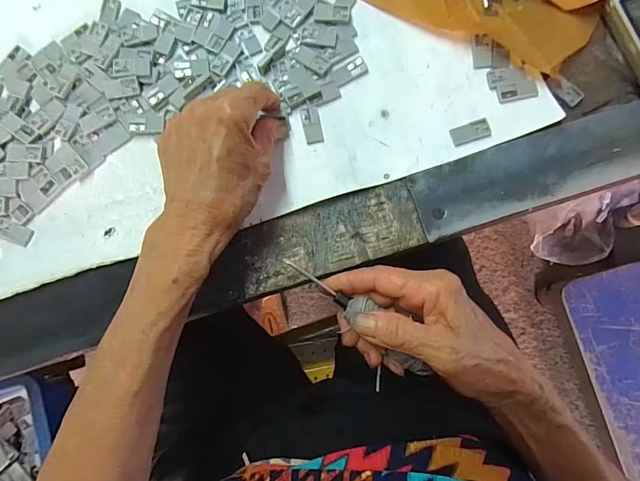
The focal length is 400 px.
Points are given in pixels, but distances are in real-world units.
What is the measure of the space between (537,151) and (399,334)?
0.589ft

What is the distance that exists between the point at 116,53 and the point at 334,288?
0.831ft

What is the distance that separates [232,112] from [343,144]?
0.10 meters

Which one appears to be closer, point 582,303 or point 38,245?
point 38,245

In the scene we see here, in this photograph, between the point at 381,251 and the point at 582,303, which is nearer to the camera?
the point at 381,251

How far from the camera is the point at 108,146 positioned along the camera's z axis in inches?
12.26

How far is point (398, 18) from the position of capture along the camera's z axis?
31.8cm

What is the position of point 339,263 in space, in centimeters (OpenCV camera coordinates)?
(1.4, 1.7, 29.5)

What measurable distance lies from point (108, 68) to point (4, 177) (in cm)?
11.5

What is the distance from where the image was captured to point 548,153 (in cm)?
29.7

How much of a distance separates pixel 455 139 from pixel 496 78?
0.06 meters

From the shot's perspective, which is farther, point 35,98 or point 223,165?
point 35,98

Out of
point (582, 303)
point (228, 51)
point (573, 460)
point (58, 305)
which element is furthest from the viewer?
point (582, 303)

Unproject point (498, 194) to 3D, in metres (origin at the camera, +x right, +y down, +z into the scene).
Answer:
(0.130, -0.033, 0.290)

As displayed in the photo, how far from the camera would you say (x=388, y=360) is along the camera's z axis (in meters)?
0.27

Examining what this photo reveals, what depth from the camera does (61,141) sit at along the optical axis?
0.31 m

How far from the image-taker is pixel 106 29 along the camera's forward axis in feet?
1.06

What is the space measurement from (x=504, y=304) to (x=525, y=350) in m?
0.11

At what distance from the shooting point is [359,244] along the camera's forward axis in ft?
0.97

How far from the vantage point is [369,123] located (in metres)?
0.31

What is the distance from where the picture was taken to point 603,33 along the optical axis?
0.31 m

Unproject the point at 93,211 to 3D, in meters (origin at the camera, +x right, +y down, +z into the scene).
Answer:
(-0.174, -0.022, 0.307)

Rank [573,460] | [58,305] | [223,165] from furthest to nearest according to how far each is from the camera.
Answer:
[58,305] > [573,460] > [223,165]
